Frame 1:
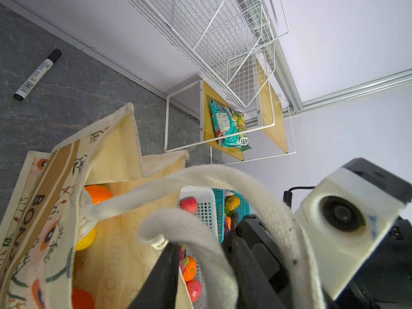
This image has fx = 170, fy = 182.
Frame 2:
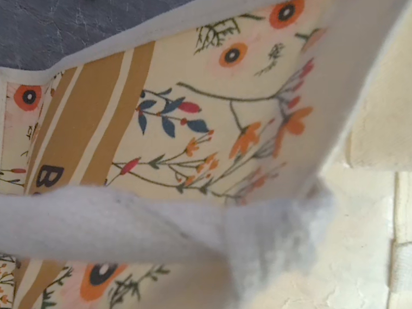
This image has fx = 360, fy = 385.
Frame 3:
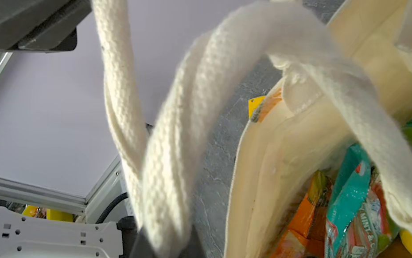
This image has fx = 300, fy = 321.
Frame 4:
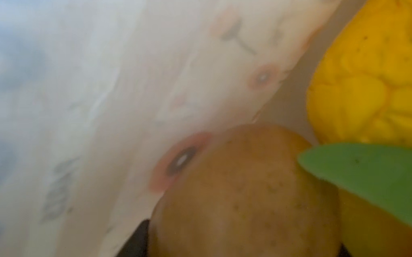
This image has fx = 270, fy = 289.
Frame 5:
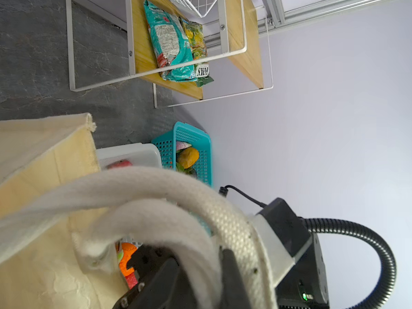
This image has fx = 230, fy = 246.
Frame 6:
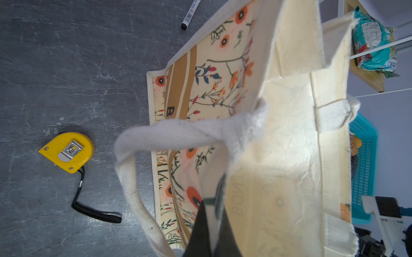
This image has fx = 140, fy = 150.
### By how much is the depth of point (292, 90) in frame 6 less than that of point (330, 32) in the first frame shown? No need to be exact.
24 cm.

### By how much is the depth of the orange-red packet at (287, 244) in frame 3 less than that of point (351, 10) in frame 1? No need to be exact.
8 cm.

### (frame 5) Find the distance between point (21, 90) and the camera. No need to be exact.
38 cm.

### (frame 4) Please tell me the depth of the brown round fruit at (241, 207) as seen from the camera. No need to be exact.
7 cm.

